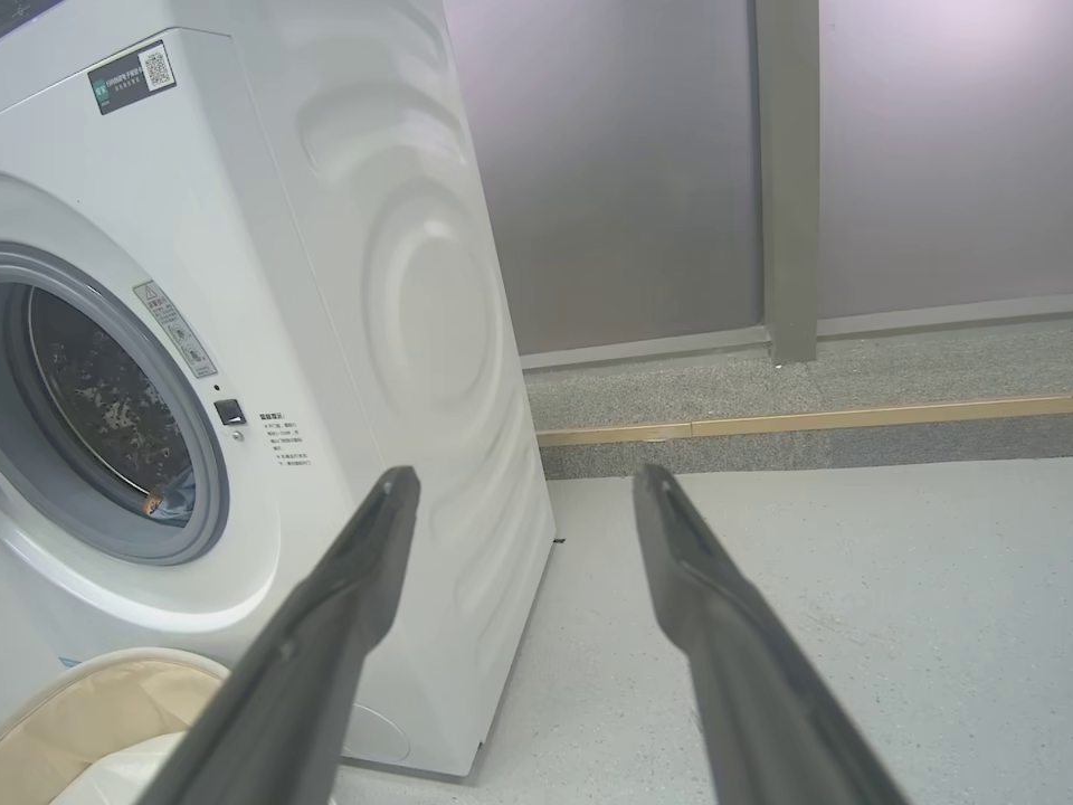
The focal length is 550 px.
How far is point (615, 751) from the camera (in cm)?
61.2
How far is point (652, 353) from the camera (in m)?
1.272
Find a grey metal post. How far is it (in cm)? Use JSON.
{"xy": [787, 168], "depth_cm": 104.4}
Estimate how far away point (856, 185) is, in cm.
108.2
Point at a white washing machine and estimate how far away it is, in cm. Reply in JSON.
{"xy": [418, 278], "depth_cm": 55.3}
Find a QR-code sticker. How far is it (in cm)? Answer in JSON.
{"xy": [135, 76], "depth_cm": 32.7}
